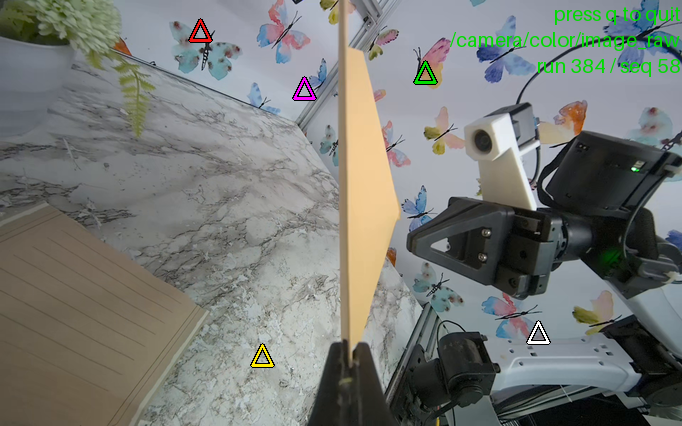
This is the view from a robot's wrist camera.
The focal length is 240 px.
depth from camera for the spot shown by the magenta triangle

78 cm or so.

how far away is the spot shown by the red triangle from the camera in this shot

Depth: 50 cm.

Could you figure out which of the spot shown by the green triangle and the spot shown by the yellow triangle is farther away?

Probably the spot shown by the green triangle.

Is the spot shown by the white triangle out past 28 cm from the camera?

Yep.

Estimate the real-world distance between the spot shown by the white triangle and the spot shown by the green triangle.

About 72 cm.

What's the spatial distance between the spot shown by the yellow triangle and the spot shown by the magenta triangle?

Looks like 73 cm.

